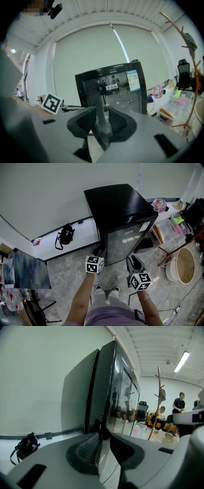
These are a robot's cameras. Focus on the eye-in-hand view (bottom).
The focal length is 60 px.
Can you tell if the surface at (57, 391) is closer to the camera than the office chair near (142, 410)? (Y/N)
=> Y
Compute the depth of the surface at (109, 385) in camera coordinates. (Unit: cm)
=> I'd estimate 9cm.
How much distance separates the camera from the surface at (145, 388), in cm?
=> That's 256cm.
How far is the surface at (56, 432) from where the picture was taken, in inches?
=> Close to 21in.
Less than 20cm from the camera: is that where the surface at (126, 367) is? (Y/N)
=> Y
